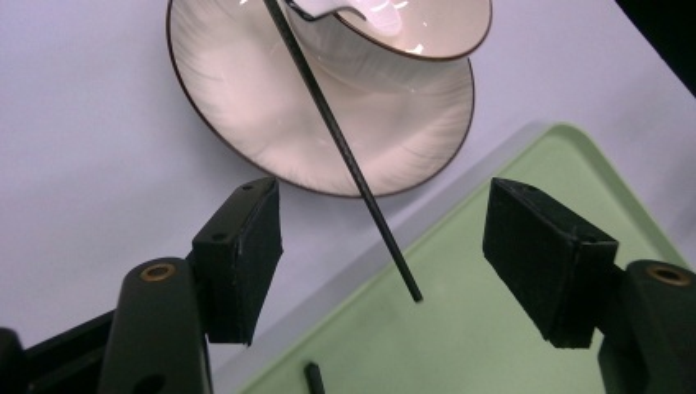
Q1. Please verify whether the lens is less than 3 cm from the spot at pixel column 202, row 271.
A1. no

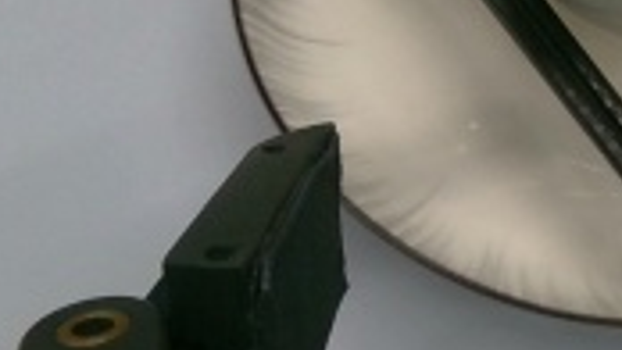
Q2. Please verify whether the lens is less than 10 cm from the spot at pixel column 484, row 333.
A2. no

